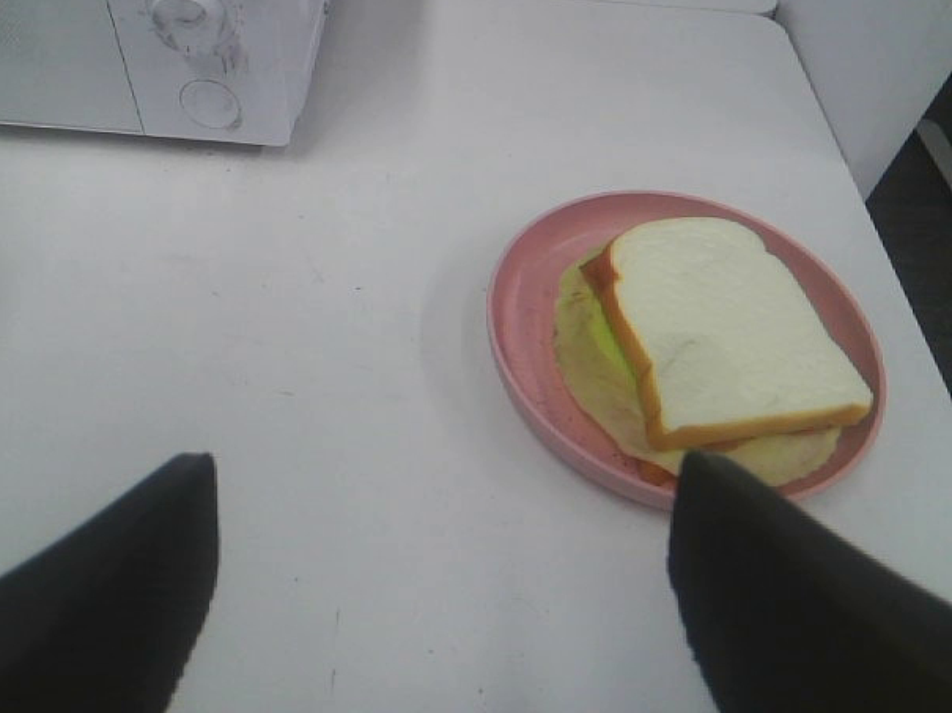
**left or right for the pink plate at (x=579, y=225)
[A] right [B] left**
[A] right

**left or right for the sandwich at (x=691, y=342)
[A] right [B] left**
[A] right

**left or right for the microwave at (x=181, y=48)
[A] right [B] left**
[B] left

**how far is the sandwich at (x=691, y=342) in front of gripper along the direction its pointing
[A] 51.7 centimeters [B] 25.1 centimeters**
[B] 25.1 centimeters

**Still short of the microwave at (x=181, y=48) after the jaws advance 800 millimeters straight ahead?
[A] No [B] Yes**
[A] No

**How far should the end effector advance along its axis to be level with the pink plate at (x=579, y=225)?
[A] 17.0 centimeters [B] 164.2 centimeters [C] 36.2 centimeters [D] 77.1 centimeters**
[C] 36.2 centimeters

